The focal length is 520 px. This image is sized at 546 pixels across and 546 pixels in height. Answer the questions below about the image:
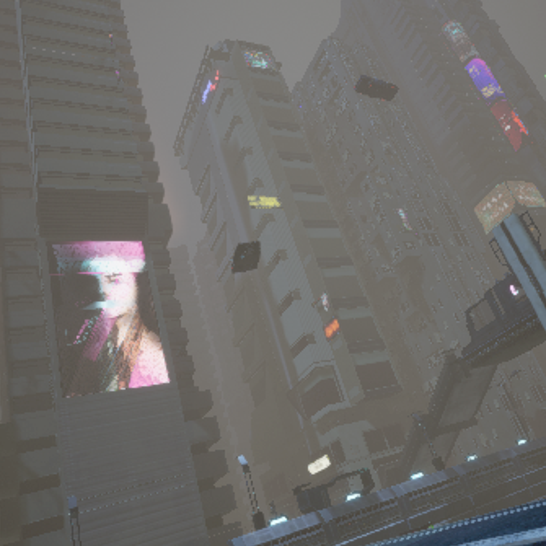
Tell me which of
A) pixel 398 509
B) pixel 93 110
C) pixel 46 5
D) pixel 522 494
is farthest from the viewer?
pixel 46 5

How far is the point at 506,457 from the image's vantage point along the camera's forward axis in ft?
133

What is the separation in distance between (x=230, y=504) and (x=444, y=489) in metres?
17.9

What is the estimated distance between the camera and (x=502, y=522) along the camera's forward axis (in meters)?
9.97

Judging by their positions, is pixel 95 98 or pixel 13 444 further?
pixel 95 98

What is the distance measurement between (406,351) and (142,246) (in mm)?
43209

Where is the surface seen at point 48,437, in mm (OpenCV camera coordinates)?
(-17430, 12949, 42369)

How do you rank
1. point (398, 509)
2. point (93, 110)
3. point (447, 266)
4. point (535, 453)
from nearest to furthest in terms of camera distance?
point (398, 509) < point (535, 453) < point (93, 110) < point (447, 266)

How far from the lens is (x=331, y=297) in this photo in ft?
210

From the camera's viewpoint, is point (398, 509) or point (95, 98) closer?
point (398, 509)

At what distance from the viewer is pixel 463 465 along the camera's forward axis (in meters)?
38.9

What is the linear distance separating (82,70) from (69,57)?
184 centimetres

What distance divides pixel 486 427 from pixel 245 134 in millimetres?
52492

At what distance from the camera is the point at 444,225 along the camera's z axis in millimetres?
76766

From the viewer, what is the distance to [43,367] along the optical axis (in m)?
45.1

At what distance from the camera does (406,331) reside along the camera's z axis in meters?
76.3

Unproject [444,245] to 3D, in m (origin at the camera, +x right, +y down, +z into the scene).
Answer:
(25.77, -4.08, 76.08)

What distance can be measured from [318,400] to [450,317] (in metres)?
21.7

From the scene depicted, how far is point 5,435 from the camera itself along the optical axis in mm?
40975

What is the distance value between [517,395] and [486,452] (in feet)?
27.9

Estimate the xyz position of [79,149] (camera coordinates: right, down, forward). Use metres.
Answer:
(-17.86, -11.52, 50.35)

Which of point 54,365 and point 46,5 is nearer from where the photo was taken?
point 54,365

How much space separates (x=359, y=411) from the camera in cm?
6090
